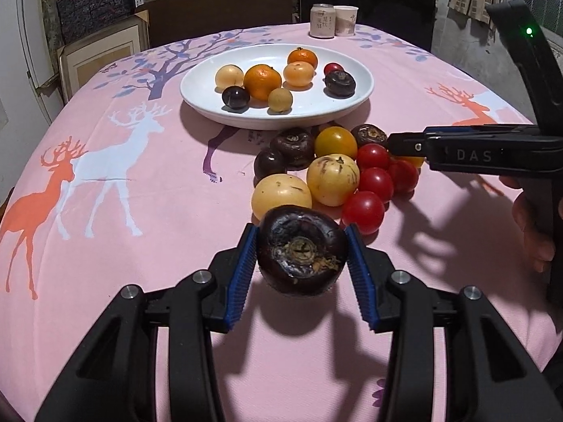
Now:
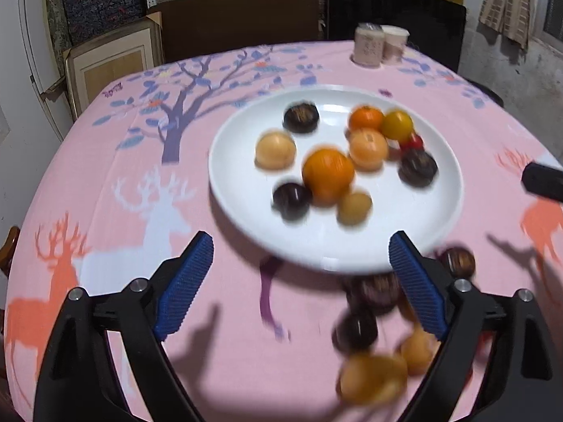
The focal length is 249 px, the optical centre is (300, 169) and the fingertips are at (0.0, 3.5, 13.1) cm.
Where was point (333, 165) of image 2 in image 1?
[263, 72]
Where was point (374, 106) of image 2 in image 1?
[307, 48]
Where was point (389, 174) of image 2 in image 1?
[316, 89]
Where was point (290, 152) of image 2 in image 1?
[238, 75]
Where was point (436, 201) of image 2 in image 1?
[349, 99]
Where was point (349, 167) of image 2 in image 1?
[275, 75]
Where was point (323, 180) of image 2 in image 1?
[256, 82]
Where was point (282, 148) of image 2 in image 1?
[233, 73]
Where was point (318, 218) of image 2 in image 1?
[253, 110]
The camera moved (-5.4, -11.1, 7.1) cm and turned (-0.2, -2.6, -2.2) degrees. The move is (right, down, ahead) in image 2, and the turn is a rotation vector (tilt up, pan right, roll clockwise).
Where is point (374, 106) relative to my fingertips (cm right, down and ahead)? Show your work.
In image 1: (307, 48)
Lens distortion: too large to triangulate
Estimated depth ≈ 32.0 cm
Right of the camera ≈ 10.1 cm
Down from the camera ≈ -8.6 cm
Offset = (right, down, depth) - fingertips = (10.1, -8.6, 32.0) - (0.0, 3.5, 13.1) = (10.1, -12.1, 18.9) cm
Would the fingertips close on that exact spot? no
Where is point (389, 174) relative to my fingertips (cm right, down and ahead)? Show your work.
In image 1: (316, 89)
Lens distortion: small
Without the rotation = (316, 89) rotated by (0.2, 2.6, 2.2) degrees = (331, 89)
Shift in y = 89 - 174 = -85 px
Pixels from centre = 89 - 169 = -80 px
Depth = (focal length · move down - pixels from centre · move ahead) / shift = (249 · (-11.1) - (-80) · 7.1) / (-85) = (-2763.9 - (-568)) / (-85) = -2195.9 / (-85) = 25.8 cm
Right of the camera ≈ 9.7 cm
Down from the camera ≈ 0.6 cm
Offset = (right, down, depth) - fingertips = (9.7, 0.6, 25.8) - (0.0, 3.5, 13.1) = (9.7, -2.9, 12.7) cm
Would the fingertips close on that exact spot? no
